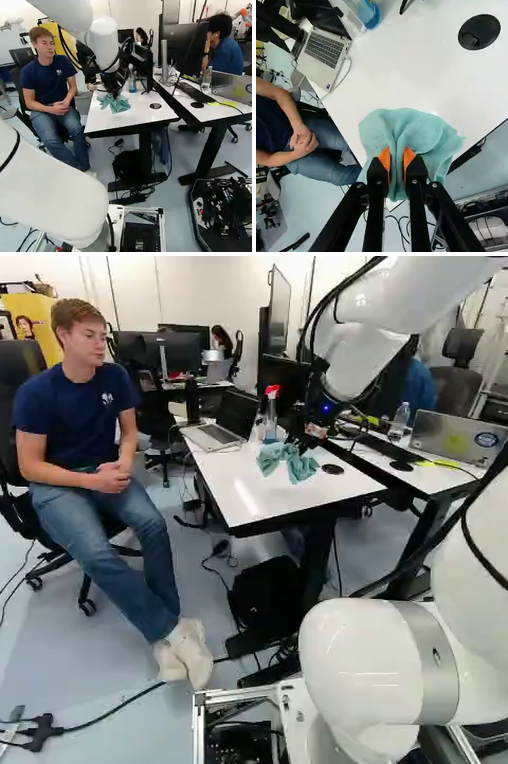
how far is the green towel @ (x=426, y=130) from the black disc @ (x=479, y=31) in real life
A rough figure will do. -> Roughly 30 centimetres.
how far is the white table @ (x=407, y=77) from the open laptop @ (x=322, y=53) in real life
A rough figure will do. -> Looks like 44 centimetres.
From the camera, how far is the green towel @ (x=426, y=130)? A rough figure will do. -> It's 18 centimetres away.
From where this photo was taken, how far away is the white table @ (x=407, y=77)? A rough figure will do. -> Around 37 centimetres.
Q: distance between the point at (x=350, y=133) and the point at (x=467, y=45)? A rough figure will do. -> Close to 43 centimetres.
